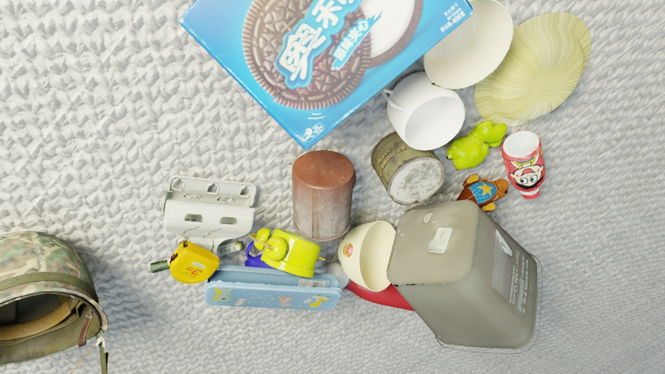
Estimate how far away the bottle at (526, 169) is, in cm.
80.2
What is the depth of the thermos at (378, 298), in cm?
90.2
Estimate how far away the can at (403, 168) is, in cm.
71.4
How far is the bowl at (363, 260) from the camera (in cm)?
81.8
